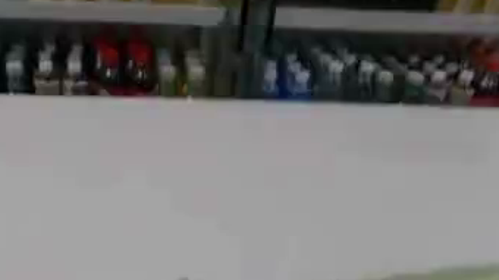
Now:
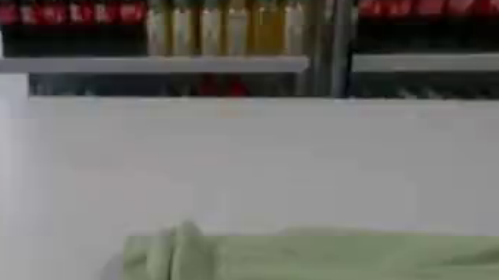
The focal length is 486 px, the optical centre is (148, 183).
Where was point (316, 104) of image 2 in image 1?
[288, 116]
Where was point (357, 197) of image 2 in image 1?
out of view
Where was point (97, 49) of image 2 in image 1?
out of view
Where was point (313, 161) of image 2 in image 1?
[339, 264]
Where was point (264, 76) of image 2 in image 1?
[169, 26]
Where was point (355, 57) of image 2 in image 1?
[278, 11]
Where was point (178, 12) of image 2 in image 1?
out of view
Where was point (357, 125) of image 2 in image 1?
[360, 163]
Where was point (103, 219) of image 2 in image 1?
out of view
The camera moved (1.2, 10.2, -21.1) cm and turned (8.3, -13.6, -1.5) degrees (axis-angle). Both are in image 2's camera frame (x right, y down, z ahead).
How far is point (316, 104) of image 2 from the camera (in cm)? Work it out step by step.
Same point in image 1: (288, 116)
Lens distortion: small
Corrected for the turn = (288, 116) rotated by (-8.3, 13.6, 1.5) degrees = (424, 190)
Shift in x = 424 - 316 = 108 px
Pixels from centre = 424 - 148 = 276 px
Depth = (focal length * move right - pixels from centre * move ahead) / shift = (486 * 1.2 - 276 * (-21.1)) / 108 = (583.2 - (-5823.6)) / 108 = 6406.8 / 108 = 59.3 cm
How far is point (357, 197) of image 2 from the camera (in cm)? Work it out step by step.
Same point in image 1: out of view, so can't triangulate
Depth by eye: about 36.9 cm
